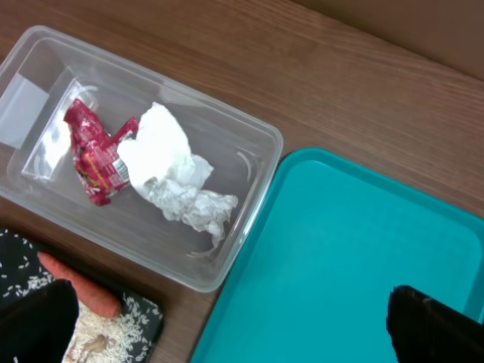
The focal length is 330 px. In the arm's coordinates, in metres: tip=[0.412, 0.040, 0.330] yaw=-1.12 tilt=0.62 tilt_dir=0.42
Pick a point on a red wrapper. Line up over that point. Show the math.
Red wrapper: at (102, 170)
Where the gripper would land: (227, 252)
Gap right in the image ~ -0.158 m
Gap up in the image ~ 0.095 m
Image right, in the arm's axes = (cos(yaw), sin(yaw)) = (cos(-1.12), sin(-1.12)) = (0.436, -0.900)
Image up, in the arm's axes = (-sin(yaw), cos(yaw)) = (0.900, 0.436)
Move = gap right * image right + gap up * image up = -0.158 * (0.436, -0.900) + 0.095 * (0.900, 0.436) = (0.017, 0.184) m
Goal = tip + move = (0.412, 0.040) + (0.017, 0.184) = (0.429, 0.224) m
Distance to move = sqrt(0.017**2 + 0.184**2) = 0.185 m
Lined up already (within 0.02 m)? 0.185 >= 0.02, so no
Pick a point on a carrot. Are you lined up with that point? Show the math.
Carrot: at (99, 300)
Where the gripper would land: (227, 252)
Gap right in the image ~ -0.156 m
Gap up in the image ~ -0.062 m
Image right, in the arm's axes = (cos(yaw), sin(yaw)) = (cos(-1.12), sin(-1.12)) = (0.436, -0.900)
Image up, in the arm's axes = (-sin(yaw), cos(yaw)) = (0.900, 0.436)
Move = gap right * image right + gap up * image up = -0.156 * (0.436, -0.900) + (-0.062) * (0.900, 0.436) = (-0.124, 0.113) m
Goal = tip + move = (0.412, 0.040) + (-0.124, 0.113) = (0.288, 0.153) m
Distance to move = sqrt((-0.124)**2 + 0.113**2) = 0.168 m
Lined up (within 0.02 m)? 0.168 >= 0.02, so no
